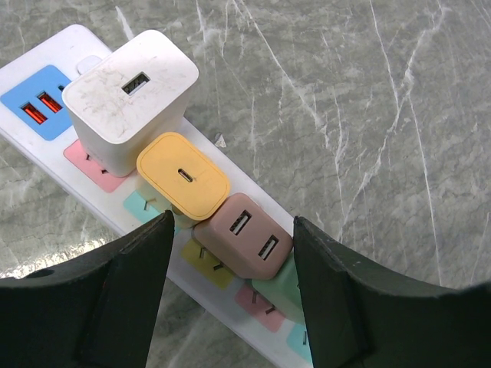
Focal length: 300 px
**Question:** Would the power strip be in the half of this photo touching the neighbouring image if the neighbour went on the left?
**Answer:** yes

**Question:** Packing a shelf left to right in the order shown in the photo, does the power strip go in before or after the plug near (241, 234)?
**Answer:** before

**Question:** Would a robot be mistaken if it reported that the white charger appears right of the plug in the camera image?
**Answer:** yes

